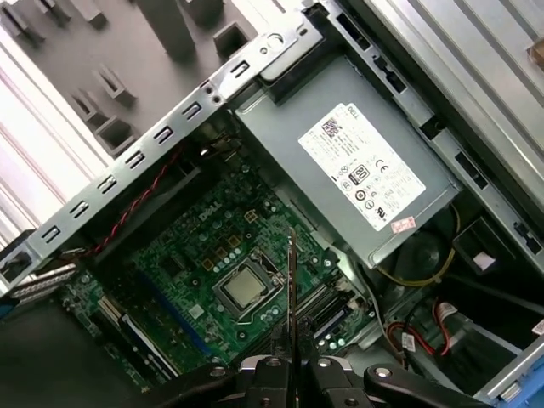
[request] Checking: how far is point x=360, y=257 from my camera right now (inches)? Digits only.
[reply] 8.5
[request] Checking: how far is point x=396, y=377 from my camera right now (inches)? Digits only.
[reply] 4.1
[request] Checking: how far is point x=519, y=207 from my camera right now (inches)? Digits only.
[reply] 8.0
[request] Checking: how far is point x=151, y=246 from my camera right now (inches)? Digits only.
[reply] 13.9
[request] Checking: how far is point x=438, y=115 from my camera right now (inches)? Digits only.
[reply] 8.0
